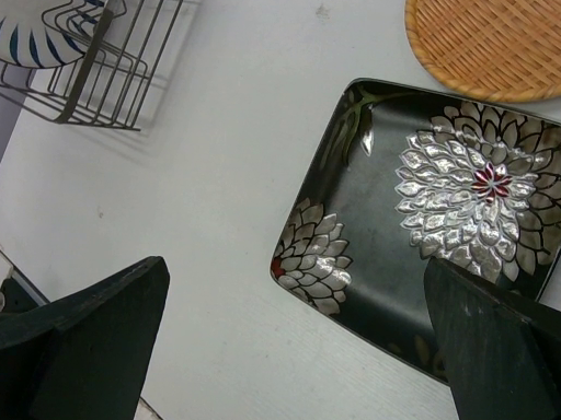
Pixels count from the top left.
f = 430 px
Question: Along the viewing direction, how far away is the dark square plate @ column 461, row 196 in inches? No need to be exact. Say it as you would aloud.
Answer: Thirteen inches

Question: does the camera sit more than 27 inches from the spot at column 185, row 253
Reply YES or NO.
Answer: NO

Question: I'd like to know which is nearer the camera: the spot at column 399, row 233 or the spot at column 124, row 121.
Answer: The spot at column 399, row 233

